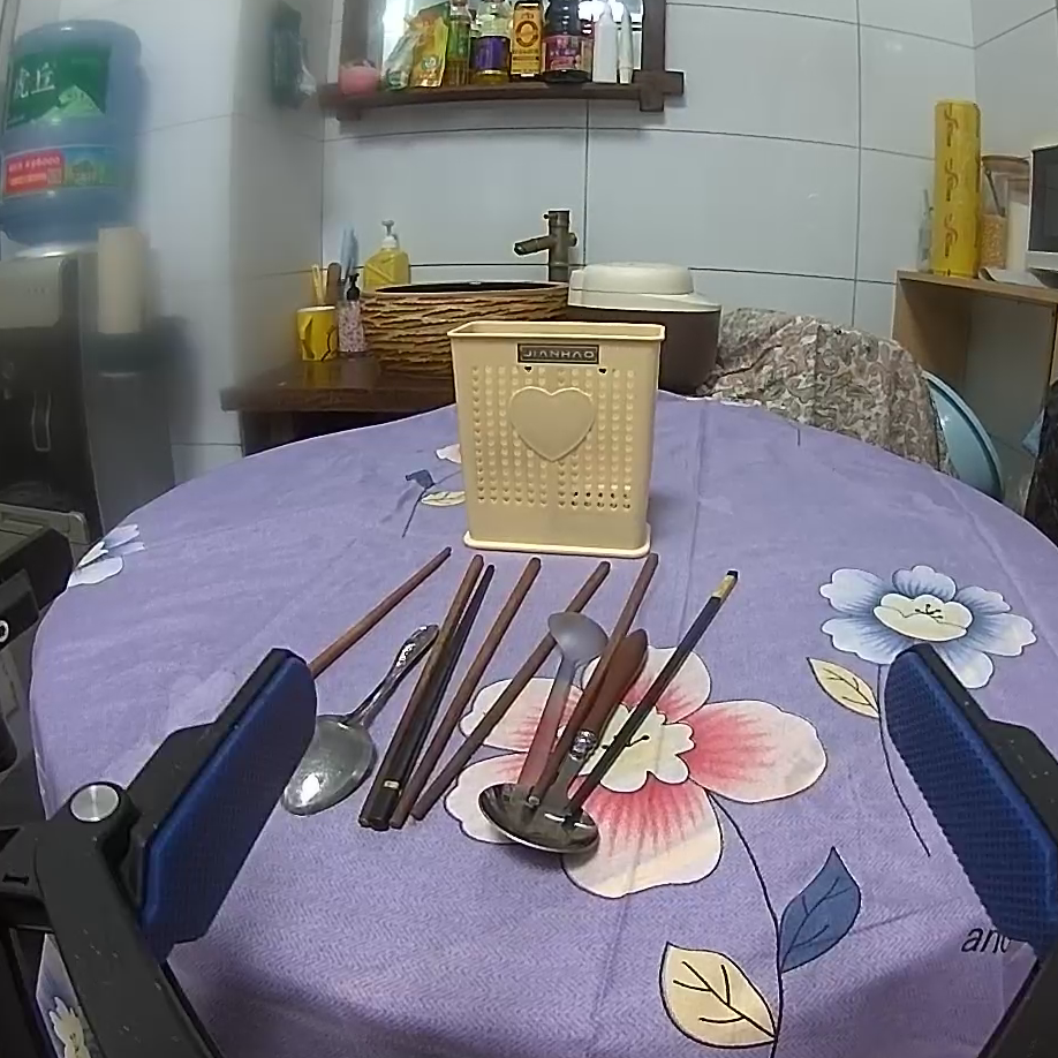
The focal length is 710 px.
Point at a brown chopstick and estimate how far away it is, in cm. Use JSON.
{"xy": [535, 660], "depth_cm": 35.8}
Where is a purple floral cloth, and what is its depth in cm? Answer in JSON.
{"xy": [740, 1004], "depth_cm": 16.4}
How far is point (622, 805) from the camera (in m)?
0.258
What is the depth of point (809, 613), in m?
0.408
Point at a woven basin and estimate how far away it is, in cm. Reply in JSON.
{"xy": [413, 317], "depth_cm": 106.8}
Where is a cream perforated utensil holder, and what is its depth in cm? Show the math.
Pixel: (553, 400)
Endpoints: (550, 552), (557, 322)
Size in the image = sqrt((557 - 550)^2 + (552 - 322)^2) = 230 px
Physical size ≈ 15.8 cm
Distance from the camera = focal length * physical size / size in the image = 710 * 15.8 / 230 = 48.8 cm
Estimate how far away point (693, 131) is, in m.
1.364
